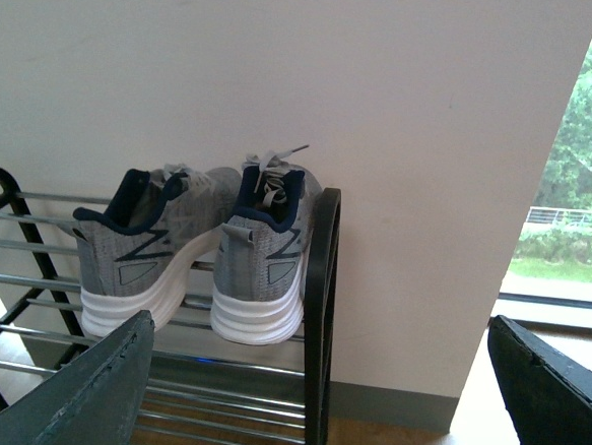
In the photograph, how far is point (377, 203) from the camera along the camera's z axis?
1.833 ft

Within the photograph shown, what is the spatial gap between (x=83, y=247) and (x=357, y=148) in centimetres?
34.5

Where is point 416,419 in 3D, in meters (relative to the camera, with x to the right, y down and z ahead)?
(0.246, 0.401, 0.812)

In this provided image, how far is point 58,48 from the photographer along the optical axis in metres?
0.512

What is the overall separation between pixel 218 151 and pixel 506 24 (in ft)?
1.201

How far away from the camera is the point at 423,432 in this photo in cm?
82.4

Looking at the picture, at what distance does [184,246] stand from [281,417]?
59.5cm

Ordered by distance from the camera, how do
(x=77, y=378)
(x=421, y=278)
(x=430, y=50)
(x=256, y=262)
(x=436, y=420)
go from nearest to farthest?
1. (x=77, y=378)
2. (x=256, y=262)
3. (x=430, y=50)
4. (x=421, y=278)
5. (x=436, y=420)

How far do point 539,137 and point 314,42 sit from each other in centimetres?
28.9

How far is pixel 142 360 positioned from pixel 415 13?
1.511 feet

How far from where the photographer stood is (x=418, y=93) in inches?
18.87

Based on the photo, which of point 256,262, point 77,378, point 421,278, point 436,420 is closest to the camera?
point 77,378

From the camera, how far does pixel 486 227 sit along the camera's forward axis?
556 mm

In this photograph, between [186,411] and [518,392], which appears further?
[186,411]

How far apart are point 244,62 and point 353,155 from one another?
0.178 m

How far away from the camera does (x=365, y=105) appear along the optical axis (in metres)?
0.494

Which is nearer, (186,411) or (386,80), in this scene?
(386,80)

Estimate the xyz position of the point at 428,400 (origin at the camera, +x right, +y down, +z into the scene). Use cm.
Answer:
(25.5, 34.4, 77.1)

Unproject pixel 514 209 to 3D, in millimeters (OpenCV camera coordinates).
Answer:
(289, -17, 538)

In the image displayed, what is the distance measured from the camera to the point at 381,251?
0.598m

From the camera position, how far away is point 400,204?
55.5 centimetres

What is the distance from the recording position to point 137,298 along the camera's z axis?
325mm

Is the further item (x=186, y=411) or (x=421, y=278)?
(x=186, y=411)
